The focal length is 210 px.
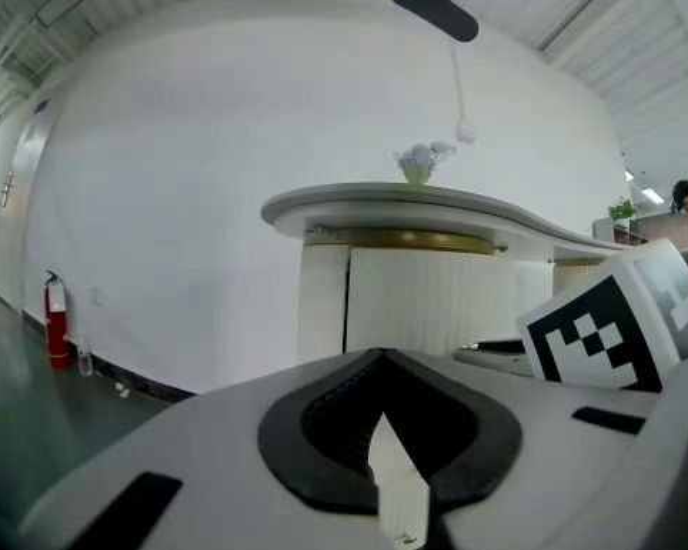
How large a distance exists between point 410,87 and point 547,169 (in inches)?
35.68

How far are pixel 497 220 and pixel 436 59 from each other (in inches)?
50.38

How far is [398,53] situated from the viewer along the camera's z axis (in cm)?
75.2

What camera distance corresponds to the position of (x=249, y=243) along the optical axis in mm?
792

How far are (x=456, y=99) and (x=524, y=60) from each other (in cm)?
98.2

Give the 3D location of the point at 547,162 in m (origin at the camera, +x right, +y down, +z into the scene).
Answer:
(1.151, -0.618, 0.788)

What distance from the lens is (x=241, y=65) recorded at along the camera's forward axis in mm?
751

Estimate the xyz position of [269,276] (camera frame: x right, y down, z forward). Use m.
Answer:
(-0.277, 0.009, 0.798)

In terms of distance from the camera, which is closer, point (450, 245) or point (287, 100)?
point (450, 245)

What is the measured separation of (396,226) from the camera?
0.792 feet

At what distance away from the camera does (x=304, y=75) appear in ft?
2.486

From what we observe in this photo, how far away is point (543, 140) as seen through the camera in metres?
0.781

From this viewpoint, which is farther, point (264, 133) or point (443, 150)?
point (264, 133)

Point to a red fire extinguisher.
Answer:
(57, 320)

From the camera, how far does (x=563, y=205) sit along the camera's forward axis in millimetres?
799

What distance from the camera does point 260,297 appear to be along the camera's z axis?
80.1cm

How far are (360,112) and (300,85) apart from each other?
320 millimetres

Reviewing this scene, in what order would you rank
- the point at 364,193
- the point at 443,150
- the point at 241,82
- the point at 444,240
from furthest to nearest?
the point at 241,82 → the point at 443,150 → the point at 444,240 → the point at 364,193
